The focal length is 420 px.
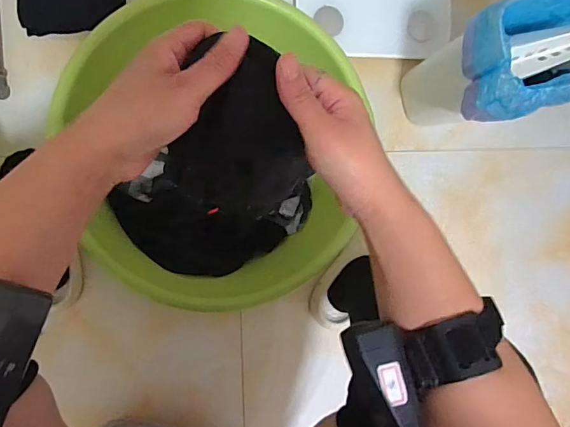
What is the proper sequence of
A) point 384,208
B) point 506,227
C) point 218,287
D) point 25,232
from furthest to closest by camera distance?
point 506,227 > point 218,287 > point 384,208 > point 25,232

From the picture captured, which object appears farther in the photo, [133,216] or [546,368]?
[546,368]

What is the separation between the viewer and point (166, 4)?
0.575 meters

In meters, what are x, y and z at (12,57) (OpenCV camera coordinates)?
(-0.456, -0.260, 0.654)

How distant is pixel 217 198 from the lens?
2.159ft

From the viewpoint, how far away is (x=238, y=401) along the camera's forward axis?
2.506 feet

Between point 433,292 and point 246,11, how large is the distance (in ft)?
1.617

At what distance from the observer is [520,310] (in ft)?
2.969

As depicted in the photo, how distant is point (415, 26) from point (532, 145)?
34.3cm

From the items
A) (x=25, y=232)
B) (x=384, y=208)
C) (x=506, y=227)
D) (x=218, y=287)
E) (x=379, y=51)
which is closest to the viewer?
(x=25, y=232)

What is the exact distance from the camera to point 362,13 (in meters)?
0.800

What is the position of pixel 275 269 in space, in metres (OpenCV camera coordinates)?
(-0.020, 0.088, 0.673)

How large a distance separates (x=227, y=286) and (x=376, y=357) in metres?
0.400

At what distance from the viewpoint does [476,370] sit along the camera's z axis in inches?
10.48

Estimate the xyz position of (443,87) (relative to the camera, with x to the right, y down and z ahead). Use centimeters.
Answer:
(26.7, -21.9, 76.7)

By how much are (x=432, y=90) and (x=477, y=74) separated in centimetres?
18.1

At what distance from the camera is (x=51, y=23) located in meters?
0.671

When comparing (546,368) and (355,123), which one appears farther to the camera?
(546,368)

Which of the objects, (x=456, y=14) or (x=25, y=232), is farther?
(x=456, y=14)

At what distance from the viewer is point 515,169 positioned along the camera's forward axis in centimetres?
87.0

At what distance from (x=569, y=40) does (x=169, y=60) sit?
1.982 ft

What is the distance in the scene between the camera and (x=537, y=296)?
911mm

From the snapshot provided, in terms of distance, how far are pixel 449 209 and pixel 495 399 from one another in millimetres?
612
